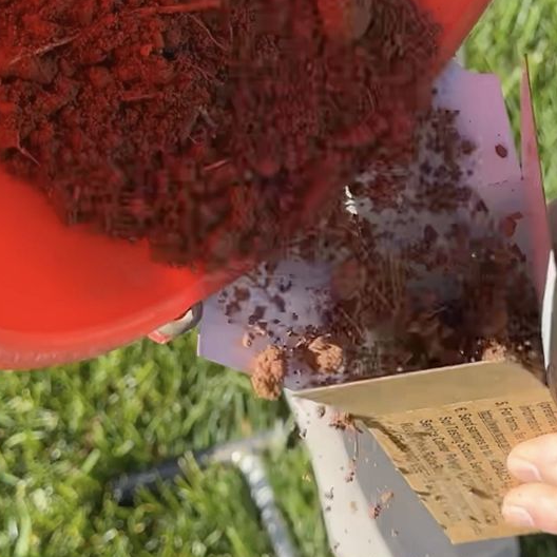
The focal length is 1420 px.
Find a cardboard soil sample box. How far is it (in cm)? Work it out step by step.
Position in the image: (474, 394)
Opposite edges: (421, 499), (526, 78)
Size in pixels = sqrt((526 - 421)^2 + (499 - 78)^2) = 434 px
Physical size: about 17.4 cm
Depth = focal length * physical size / size in pixels = 1420 * 17.4 / 434 = 56.9 cm
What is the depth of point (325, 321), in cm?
57.4
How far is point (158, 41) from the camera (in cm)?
49.1
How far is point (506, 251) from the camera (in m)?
0.577
